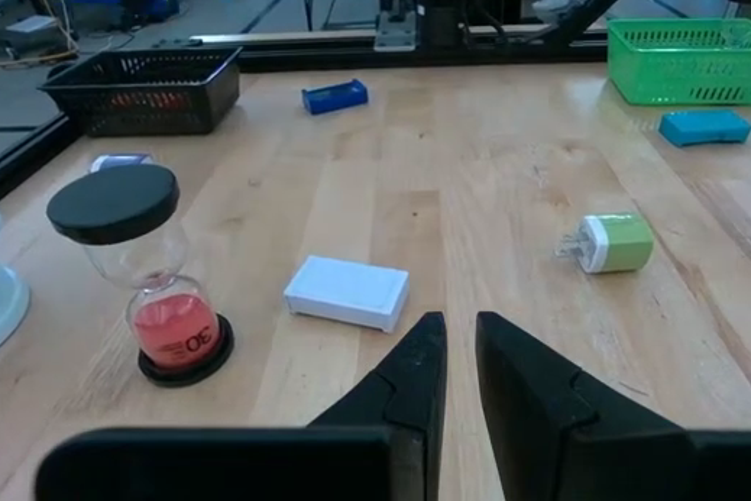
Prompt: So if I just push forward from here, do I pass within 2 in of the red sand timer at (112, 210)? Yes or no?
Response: No.

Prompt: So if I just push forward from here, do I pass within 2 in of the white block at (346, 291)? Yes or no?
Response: No.

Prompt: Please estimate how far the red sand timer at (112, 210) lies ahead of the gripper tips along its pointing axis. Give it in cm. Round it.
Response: 7 cm.

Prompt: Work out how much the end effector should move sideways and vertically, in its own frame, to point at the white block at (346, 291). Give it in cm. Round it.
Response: Left: 5 cm, down: 5 cm.

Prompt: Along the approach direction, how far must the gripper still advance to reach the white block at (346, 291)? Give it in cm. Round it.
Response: 13 cm.

